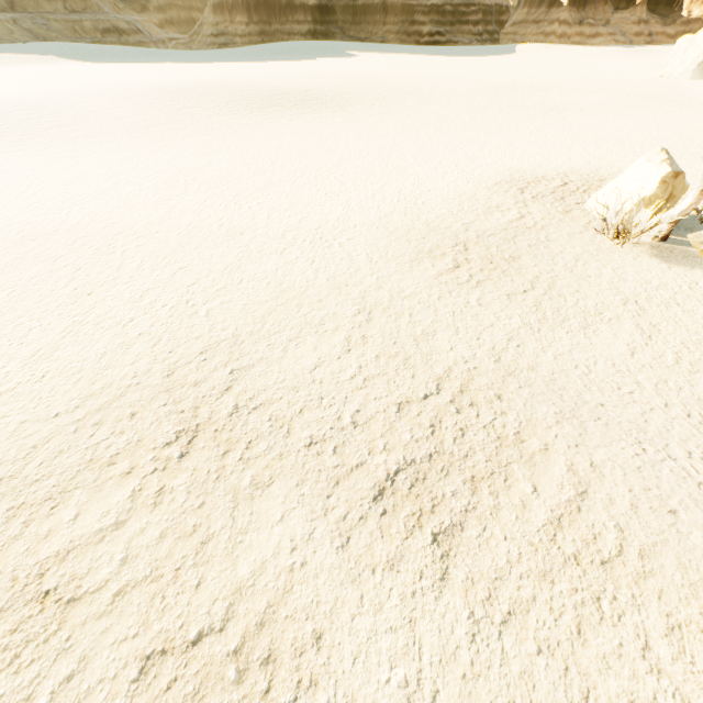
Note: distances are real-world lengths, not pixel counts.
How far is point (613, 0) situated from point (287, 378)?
107464 mm

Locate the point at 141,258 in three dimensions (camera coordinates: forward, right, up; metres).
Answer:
(8.24, -4.93, 2.18)

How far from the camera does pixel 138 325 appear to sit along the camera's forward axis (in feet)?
21.0

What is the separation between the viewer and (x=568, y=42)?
66375 mm

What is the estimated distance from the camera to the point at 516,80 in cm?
3338

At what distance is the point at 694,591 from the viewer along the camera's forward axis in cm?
339

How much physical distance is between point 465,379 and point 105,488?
4.96 m

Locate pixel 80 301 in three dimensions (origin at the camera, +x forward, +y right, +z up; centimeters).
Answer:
(697, -537, 99)

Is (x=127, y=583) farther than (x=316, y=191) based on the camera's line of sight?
No

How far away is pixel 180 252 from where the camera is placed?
27.8ft

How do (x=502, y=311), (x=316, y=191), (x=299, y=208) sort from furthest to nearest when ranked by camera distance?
(x=316, y=191), (x=299, y=208), (x=502, y=311)

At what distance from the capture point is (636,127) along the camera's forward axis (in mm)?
18266

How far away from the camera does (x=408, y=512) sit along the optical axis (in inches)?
155

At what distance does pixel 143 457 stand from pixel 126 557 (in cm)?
119

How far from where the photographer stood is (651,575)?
11.4 ft

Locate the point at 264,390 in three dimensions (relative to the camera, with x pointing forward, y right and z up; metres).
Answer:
(5.26, -1.31, -0.58)

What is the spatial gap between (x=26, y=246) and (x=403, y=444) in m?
10.4

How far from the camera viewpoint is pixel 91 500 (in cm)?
405

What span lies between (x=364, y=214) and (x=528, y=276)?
15.9 ft

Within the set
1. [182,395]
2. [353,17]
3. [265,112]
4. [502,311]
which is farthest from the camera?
[353,17]

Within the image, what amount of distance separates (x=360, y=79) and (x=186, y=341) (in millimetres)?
38997

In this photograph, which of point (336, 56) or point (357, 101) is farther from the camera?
point (336, 56)
